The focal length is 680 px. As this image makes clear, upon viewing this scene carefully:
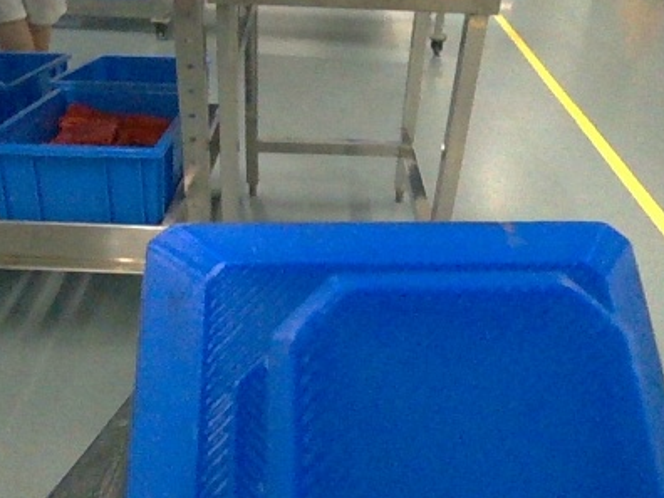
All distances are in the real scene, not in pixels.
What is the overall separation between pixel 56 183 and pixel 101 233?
127mm

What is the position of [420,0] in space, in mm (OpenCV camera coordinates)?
(162, -460, 1241)

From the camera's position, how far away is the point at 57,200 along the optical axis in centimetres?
128.3

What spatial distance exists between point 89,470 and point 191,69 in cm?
123.8

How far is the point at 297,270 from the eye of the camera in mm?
68

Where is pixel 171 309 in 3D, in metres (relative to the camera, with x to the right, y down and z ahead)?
(-0.016, 0.006, 0.067)

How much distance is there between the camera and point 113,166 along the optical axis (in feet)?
4.111

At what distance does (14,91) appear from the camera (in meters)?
1.668

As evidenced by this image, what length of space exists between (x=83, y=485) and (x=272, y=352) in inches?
1.01

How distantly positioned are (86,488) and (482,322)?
1.69 inches

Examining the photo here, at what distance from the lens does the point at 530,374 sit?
6.6 centimetres

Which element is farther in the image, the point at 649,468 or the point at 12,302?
the point at 12,302

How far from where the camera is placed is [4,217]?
1295 millimetres

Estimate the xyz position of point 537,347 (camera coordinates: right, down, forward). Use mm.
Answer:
(19, 9, 66)

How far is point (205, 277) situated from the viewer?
6.7 centimetres

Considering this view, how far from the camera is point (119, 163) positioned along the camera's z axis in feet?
4.099

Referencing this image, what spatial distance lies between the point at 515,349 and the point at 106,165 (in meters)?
1.275

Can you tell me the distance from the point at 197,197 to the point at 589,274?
1359 millimetres

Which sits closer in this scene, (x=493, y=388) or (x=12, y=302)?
(x=493, y=388)

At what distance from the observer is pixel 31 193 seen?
1273 mm
